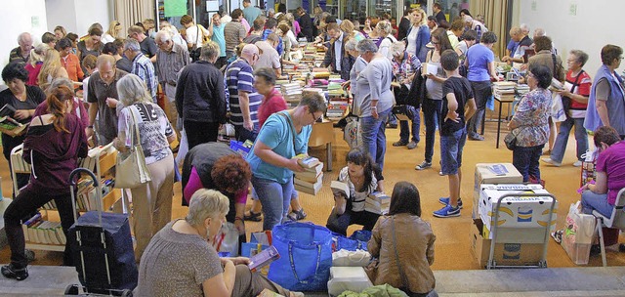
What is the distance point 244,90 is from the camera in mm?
6430

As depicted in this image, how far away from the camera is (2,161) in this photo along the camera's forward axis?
8273mm

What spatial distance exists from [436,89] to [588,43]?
5.18 m

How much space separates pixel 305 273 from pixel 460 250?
168 cm

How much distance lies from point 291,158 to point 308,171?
20cm

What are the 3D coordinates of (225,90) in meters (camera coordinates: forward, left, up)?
(6.64, 0.88, 0.58)

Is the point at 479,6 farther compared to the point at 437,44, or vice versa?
the point at 479,6

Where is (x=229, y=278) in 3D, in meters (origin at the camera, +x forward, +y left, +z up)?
(3.53, 0.44, -0.69)

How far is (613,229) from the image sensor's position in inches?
213

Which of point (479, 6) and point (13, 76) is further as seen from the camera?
point (479, 6)

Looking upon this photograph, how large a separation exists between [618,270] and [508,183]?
3.46 feet

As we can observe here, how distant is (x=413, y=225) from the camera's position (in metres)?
4.09

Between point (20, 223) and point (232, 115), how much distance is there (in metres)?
2.50

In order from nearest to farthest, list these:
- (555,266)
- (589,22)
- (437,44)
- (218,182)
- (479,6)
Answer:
(218,182)
(555,266)
(437,44)
(589,22)
(479,6)

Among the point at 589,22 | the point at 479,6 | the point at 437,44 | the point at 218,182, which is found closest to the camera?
the point at 218,182

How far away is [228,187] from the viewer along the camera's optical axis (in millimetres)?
4121

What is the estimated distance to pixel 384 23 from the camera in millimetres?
10180

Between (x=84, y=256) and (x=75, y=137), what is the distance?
105 centimetres

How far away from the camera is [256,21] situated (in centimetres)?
1025

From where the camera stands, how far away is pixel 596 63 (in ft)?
35.4

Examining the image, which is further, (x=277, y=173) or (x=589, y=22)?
(x=589, y=22)

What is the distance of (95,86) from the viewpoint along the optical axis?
5961 mm

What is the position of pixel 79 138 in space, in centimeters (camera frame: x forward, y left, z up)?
(492, 173, 8)
